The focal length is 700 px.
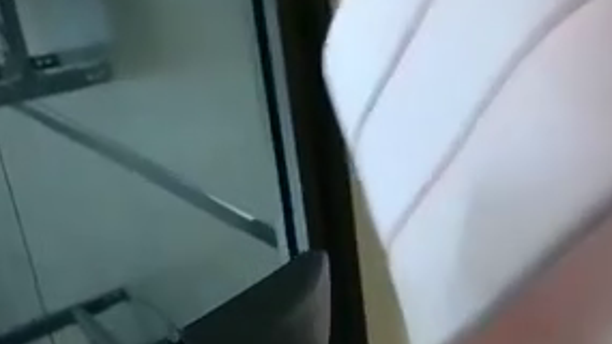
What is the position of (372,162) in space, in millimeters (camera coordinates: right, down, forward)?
(13, -2, 135)

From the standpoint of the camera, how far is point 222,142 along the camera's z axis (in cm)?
229.9

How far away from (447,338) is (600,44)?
5.6 centimetres

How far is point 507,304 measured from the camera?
0.356 ft

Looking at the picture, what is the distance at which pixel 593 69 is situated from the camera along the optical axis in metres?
0.091

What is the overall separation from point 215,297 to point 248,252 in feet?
1.338

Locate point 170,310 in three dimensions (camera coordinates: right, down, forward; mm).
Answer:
(-568, 596, 3132)

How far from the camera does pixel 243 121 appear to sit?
2137mm

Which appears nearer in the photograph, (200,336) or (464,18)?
(200,336)

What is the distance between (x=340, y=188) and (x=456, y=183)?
12.8 cm

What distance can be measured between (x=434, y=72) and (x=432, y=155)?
0.014 m

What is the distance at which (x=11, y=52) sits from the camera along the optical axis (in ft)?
9.353

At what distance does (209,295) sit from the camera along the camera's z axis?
2.745 metres

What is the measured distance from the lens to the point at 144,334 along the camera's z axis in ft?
11.555

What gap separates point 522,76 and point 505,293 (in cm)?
3.4

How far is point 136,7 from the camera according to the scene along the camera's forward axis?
8.212 ft

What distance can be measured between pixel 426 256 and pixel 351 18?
50 millimetres

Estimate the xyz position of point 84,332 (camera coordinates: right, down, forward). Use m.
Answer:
(-1.038, 0.765, 3.534)

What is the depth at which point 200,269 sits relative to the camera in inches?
107.59
